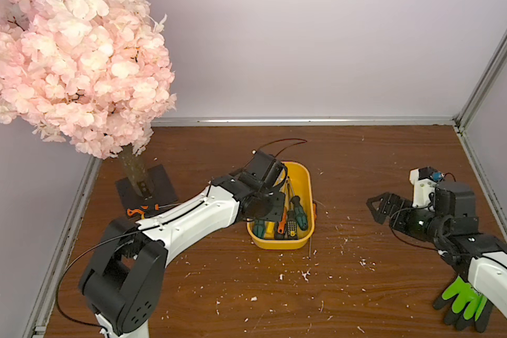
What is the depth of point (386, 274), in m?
0.910
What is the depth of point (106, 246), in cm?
49.8
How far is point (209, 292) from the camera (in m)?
0.886
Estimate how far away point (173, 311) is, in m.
0.861
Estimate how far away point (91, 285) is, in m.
0.501
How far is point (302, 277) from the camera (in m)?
0.904
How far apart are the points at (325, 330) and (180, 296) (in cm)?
33.7
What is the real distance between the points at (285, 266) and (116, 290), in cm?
51.3
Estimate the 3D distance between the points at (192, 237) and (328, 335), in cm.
45.1
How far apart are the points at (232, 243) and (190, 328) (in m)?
0.220
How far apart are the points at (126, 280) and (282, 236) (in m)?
0.523
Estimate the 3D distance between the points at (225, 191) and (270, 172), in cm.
11.9
